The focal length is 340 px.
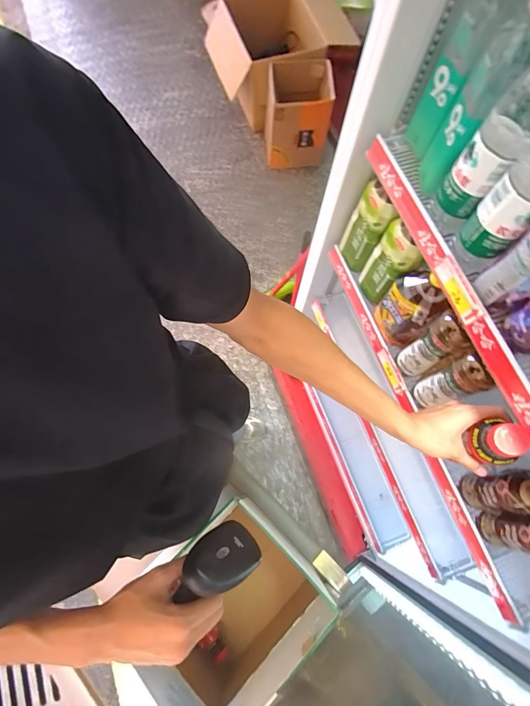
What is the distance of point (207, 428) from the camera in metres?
0.472

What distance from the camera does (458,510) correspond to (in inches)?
24.80

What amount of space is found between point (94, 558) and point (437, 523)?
1094 mm

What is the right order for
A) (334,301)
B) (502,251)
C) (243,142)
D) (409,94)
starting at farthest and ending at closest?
(243,142)
(334,301)
(409,94)
(502,251)

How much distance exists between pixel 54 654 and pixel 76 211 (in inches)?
16.21

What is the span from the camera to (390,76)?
1.990 ft

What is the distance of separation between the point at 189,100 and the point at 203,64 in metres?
0.270

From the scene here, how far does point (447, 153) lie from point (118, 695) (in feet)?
6.533

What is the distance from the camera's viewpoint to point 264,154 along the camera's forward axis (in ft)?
6.808

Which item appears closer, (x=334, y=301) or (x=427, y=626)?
(x=427, y=626)

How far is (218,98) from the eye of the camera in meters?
2.258

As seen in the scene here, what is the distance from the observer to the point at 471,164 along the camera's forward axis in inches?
16.72

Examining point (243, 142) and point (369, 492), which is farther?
point (243, 142)

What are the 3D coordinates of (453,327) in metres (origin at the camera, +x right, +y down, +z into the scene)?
(0.292, -0.035, 0.554)

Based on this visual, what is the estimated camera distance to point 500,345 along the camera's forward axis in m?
0.442

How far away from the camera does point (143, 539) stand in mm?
446

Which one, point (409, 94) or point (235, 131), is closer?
point (409, 94)

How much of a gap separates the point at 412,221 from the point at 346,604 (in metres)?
1.176

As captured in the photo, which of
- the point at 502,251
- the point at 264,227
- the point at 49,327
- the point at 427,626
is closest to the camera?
the point at 49,327

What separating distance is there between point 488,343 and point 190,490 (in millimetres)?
442

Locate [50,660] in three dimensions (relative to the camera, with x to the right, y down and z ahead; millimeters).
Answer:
(-214, 308, 309)

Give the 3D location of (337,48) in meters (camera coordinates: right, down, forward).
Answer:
(0.358, -1.528, 1.904)

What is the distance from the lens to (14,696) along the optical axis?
1.250 m
